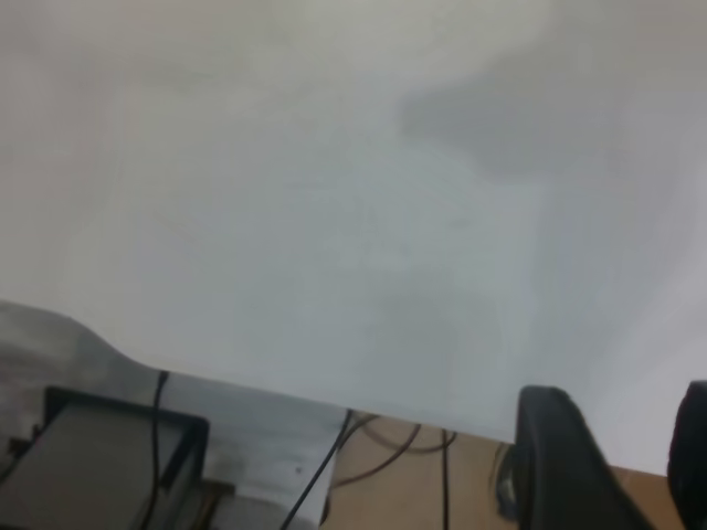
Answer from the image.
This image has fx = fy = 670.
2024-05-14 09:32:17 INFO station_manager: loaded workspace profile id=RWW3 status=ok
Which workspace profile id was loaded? The loaded workspace profile id was RWW3.
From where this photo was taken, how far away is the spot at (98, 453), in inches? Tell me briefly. I'd estimate 28.3 inches.
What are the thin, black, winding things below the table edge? Cables
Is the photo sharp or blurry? The photo is somewhat blurry.
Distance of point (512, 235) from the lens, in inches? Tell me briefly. The depth is 13.7 inches.
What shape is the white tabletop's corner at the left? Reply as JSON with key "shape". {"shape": "rounded"}
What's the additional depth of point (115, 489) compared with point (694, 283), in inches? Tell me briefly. Around 13.2 inches deeper.
